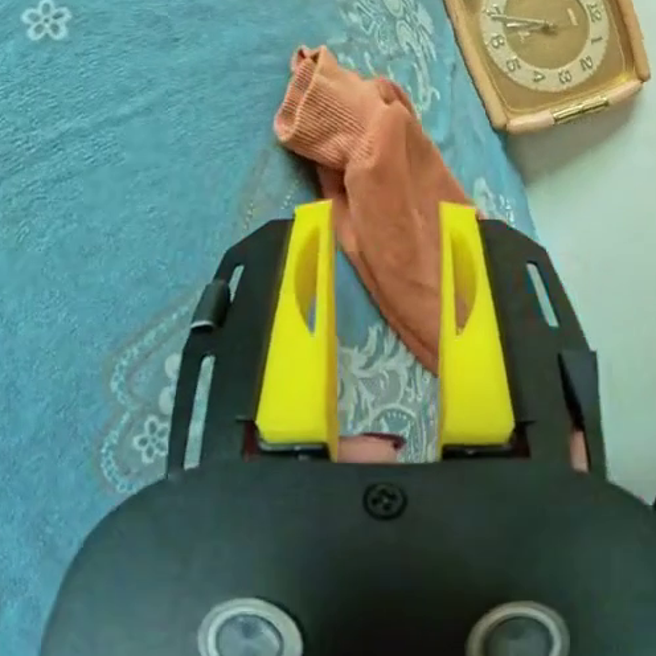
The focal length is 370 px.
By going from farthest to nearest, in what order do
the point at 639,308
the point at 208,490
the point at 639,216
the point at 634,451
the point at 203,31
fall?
the point at 634,451 → the point at 639,308 → the point at 639,216 → the point at 203,31 → the point at 208,490

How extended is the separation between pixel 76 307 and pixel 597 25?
94.0cm

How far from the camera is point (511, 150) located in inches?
28.04

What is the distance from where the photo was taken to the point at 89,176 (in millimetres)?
183

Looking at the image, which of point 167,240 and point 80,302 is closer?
point 80,302

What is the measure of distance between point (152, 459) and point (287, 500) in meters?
0.213

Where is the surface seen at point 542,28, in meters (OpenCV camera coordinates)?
(0.438, -0.593, 0.501)

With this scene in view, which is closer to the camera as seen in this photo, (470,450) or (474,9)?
(470,450)

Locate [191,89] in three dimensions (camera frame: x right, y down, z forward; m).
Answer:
(-0.105, -0.162, 0.221)

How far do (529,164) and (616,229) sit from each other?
0.978ft

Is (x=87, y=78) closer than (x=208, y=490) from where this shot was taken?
No

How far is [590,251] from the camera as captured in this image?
831mm

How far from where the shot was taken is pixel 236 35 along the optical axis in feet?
0.781

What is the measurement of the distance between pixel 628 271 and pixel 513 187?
45.8cm

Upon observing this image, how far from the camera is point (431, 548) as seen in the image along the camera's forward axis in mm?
50

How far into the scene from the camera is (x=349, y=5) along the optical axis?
332 mm

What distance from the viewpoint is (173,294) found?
0.239m

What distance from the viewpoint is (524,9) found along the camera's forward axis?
0.490 m

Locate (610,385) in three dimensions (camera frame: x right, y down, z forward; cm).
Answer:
(95.2, 26.4, 107.0)

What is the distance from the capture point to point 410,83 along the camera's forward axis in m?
0.432

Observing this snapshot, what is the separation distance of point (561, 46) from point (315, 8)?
59.3 centimetres

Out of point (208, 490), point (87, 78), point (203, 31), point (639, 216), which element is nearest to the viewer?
point (208, 490)

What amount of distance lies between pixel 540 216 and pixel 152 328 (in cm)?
96.2
